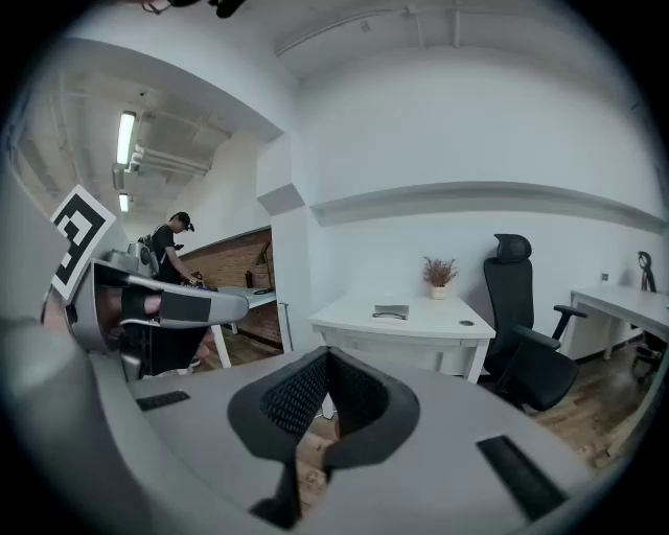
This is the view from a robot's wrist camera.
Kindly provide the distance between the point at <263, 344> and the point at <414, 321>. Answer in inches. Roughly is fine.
75 in
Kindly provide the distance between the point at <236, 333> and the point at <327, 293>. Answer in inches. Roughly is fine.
69 in
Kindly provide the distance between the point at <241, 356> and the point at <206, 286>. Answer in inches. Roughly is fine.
68 in
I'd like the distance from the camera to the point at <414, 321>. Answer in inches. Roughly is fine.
25 in
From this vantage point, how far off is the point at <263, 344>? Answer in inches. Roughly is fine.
73 in
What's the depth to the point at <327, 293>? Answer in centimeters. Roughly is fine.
137 cm
